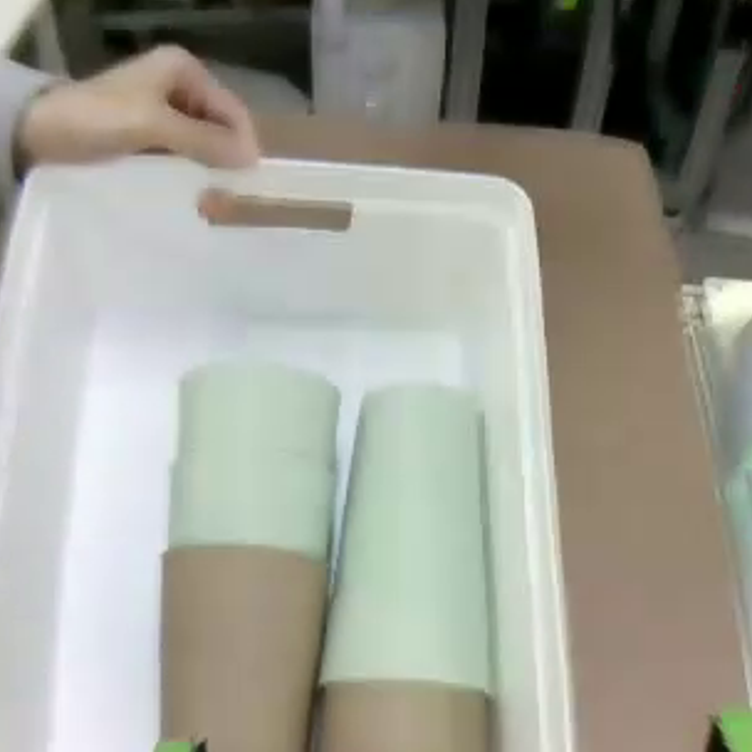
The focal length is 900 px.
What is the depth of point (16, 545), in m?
0.404
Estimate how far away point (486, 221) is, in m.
0.436
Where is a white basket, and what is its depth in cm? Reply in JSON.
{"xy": [127, 293], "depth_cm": 49.7}
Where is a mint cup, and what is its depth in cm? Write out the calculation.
Location: (406, 619)
Edges: (345, 532), (484, 540)
Apparent span = sqrt((484 - 345)^2 + (540 - 532)^2) = 139 px
True span: about 6.8 cm
Depth = focal length * true span / apparent span = 900 * 6.8 / 139 = 44.0 cm
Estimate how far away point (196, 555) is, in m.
0.413
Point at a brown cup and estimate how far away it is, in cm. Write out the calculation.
Location: (243, 607)
Edges: (164, 710), (308, 717)
Apparent span = sqrt((308 - 164)^2 + (717 - 710)^2) = 144 px
True span: about 6.7 cm
Depth = focal length * true span / apparent span = 900 * 6.7 / 144 = 41.9 cm
